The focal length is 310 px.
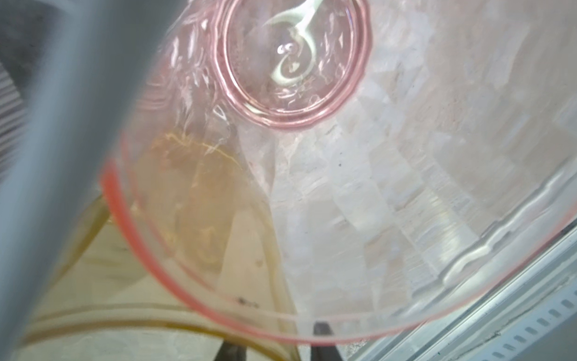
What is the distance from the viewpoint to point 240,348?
3.31 inches

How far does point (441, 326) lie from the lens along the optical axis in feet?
0.811

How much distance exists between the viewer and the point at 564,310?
0.259 meters

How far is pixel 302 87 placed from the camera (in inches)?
5.35

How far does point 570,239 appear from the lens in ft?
0.715

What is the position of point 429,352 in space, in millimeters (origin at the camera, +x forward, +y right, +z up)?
(263, 113, -128)

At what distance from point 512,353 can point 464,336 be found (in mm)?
61

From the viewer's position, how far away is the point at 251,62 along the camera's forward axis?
125mm

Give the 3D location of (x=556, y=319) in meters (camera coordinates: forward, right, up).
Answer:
(0.264, 0.214, -0.102)

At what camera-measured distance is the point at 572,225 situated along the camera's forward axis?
0.212m

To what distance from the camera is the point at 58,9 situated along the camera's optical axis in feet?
0.345

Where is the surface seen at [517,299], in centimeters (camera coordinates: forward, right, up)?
(24.2, 16.9, -8.1)

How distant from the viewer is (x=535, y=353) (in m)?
0.287
